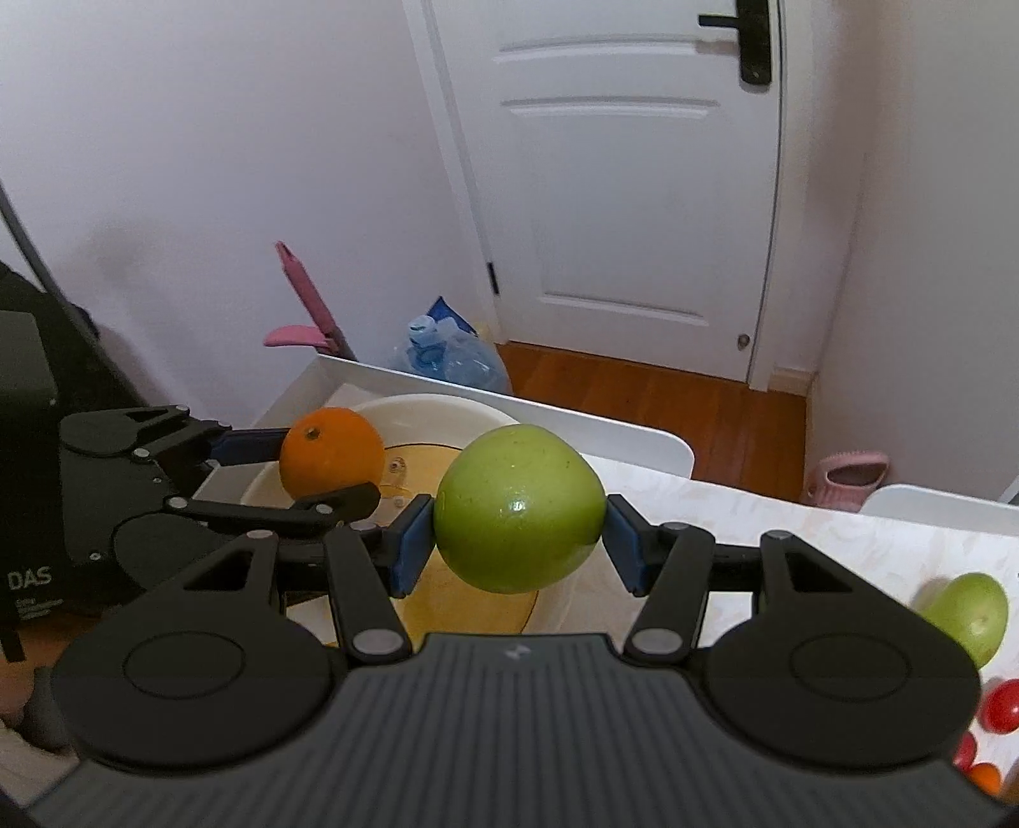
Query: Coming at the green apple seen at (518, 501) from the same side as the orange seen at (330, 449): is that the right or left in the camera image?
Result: left
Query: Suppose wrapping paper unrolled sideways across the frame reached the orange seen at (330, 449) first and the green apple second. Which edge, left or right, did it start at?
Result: left
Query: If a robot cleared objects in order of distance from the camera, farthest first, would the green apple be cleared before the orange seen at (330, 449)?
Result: no
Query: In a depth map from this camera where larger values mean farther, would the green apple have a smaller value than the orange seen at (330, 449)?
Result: yes
